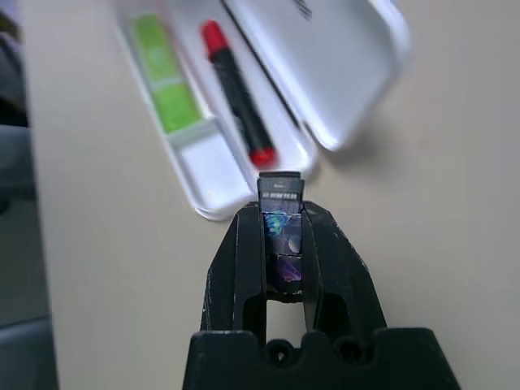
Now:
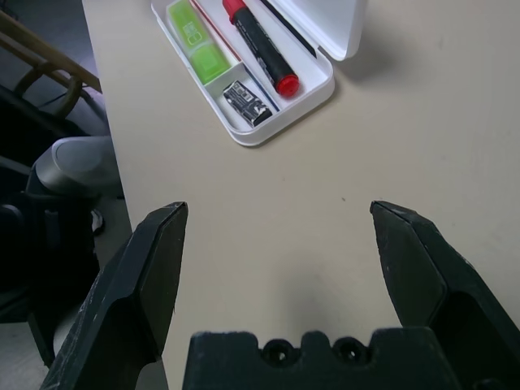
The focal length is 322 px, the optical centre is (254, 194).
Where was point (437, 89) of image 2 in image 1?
[415, 197]
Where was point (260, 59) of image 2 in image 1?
[237, 119]
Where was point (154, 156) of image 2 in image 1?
[92, 209]
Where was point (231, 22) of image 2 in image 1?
[209, 59]
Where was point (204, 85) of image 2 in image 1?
[166, 134]
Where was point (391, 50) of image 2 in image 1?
[374, 139]
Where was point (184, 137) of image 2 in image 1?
[134, 192]
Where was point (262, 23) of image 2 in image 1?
[243, 70]
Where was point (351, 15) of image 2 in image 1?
[350, 111]
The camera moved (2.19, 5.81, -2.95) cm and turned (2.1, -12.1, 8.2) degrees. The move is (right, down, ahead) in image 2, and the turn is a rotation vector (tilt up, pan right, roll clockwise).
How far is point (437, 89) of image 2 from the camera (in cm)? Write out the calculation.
In image 1: (415, 197)
Lens distortion: small
With the camera's turn undone = (415, 197) rotated by (-2.1, 12.1, -8.2) degrees = (511, 178)
Shift in y = 178 − 89 = 89 px
Pixels from centre = 178 − 194 = -16 px
Depth = (focal length × move down − pixels from centre × move ahead) / shift = (322 × 5.81 − (-16) × (-2.95)) / 89 = (1870.82 − 47.2) / 89 = 1823.62 / 89 = 20.5 cm
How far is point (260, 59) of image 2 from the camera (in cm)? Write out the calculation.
In image 1: (237, 119)
Lens distortion: small
With the camera's turn undone = (237, 119) rotated by (-2.1, 12.1, -8.2) degrees = (295, 129)
Shift in y = 129 − 59 = 70 px
Pixels from centre = 129 − 194 = -65 px
Depth = (focal length × move down − pixels from centre × move ahead) / shift = (322 × 5.81 − (-65) × (-2.95)) / 70 = (1870.82 − 191.75) / 70 = 1679.07 / 70 = 24.0 cm
